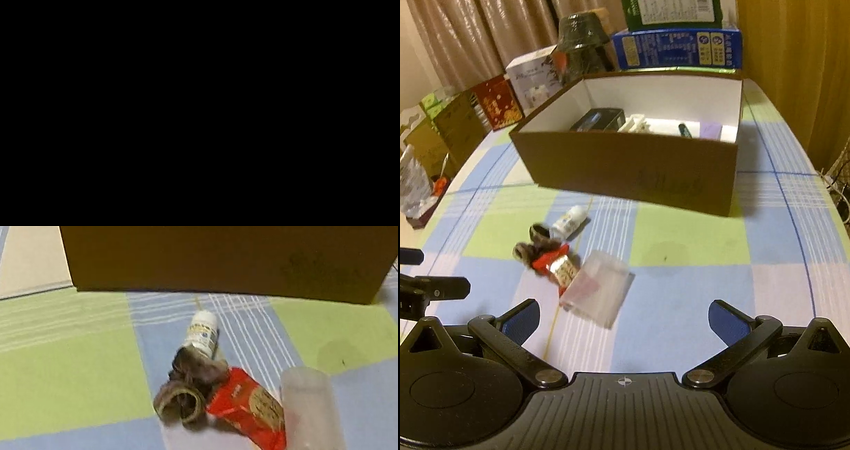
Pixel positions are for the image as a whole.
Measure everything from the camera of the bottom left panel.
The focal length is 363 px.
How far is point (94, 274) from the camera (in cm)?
35.7
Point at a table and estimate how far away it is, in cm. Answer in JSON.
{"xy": [62, 377], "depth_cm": 31.5}
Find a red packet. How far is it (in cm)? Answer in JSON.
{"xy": [250, 409], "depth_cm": 26.3}
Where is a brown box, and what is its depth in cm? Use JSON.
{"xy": [228, 246], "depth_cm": 32.1}
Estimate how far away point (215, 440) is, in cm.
28.6
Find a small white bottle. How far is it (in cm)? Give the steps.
Position in the image: (202, 329)
Endpoints: (187, 328), (218, 337)
Apparent size = sqrt((218 - 187)**2 + (337 - 328)**2) = 32 px
Physical size ~ 2.9 cm
Distance from the camera = focal length * physical size / apparent size = 363 * 2.9 / 32 = 32.9 cm
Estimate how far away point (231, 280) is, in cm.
36.0
